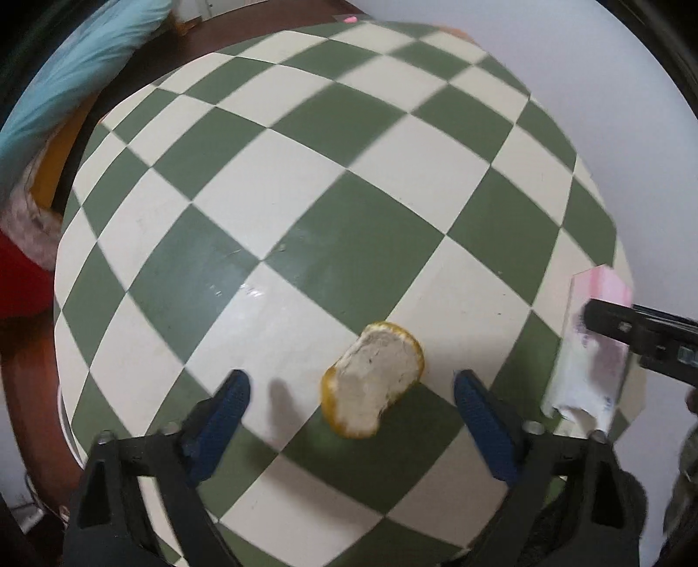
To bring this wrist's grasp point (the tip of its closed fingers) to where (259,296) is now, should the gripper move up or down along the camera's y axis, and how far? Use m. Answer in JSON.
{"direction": "up", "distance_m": 0.035}

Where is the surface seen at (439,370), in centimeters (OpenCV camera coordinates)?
(4.5, 3.9, 13.0)

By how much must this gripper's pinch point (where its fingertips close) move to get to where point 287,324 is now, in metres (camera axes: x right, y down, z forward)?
(-0.033, -0.020, 0.002)

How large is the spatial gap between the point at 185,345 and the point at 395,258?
127 millimetres

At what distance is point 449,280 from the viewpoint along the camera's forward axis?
13.8 centimetres

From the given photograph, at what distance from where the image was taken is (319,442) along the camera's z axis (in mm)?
122

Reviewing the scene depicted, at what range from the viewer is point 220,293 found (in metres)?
0.135

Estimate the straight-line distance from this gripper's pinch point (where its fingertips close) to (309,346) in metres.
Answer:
0.023

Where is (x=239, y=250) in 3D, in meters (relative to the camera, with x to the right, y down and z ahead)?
(-0.063, -0.026, 0.140)

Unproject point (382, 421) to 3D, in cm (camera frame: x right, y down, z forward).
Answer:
(1.5, 6.4, 12.5)

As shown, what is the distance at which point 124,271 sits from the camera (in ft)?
0.447

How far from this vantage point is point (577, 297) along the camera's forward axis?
13.8 cm

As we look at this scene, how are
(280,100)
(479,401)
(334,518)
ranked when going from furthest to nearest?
(280,100) → (334,518) → (479,401)

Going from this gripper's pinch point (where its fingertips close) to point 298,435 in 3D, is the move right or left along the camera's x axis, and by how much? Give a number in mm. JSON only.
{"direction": "left", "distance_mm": 27}

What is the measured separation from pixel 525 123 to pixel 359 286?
0.220 metres

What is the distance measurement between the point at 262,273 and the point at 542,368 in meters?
0.174

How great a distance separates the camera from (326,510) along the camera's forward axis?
114 millimetres

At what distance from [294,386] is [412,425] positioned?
0.209 ft

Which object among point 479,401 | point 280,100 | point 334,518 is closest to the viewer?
point 479,401

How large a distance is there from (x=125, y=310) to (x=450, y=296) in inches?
8.07

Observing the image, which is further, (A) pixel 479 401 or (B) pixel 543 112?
(B) pixel 543 112

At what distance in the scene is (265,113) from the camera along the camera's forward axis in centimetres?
16.0

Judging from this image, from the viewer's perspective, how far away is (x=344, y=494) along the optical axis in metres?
0.116

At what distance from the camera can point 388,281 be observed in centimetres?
13.8

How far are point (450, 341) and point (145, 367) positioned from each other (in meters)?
0.181

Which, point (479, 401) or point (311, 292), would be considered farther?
point (311, 292)

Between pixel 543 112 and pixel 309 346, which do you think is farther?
pixel 543 112
